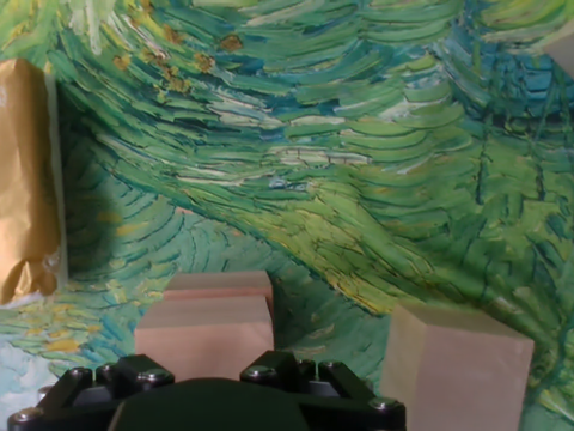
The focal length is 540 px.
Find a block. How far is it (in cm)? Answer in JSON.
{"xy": [458, 357], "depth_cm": 29.0}
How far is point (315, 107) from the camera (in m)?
0.345
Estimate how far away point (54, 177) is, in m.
0.325
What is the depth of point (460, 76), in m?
0.340
